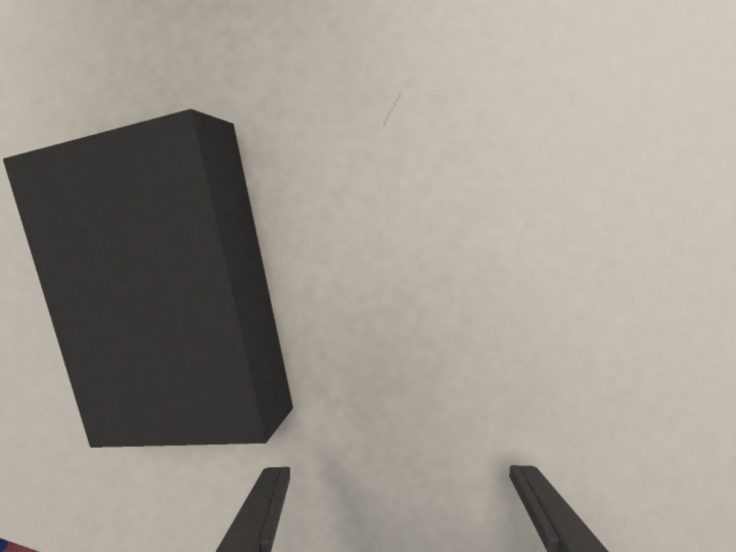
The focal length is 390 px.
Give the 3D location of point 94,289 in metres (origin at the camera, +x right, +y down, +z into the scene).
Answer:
(-0.089, 0.004, 0.126)

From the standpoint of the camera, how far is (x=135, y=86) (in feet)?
0.444

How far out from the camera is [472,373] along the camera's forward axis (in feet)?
0.423

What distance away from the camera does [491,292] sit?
123 millimetres

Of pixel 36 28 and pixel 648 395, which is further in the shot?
pixel 36 28

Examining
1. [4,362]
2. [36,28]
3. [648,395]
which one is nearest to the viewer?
[648,395]

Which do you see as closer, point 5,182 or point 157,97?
point 157,97

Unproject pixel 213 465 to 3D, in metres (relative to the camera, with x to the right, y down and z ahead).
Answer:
(-0.064, 0.078, 0.160)

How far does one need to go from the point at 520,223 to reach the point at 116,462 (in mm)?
192

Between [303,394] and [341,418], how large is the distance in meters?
0.017

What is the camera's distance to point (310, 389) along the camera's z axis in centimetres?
14.3

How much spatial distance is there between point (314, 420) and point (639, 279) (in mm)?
117

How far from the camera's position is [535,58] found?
0.355 feet

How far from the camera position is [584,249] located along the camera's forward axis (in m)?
0.115

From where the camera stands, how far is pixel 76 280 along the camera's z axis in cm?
12.7

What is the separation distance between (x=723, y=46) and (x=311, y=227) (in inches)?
4.79

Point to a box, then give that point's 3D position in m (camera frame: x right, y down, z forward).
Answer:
(155, 282), at (-0.066, 0.002, 0.121)

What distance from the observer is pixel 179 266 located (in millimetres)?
118
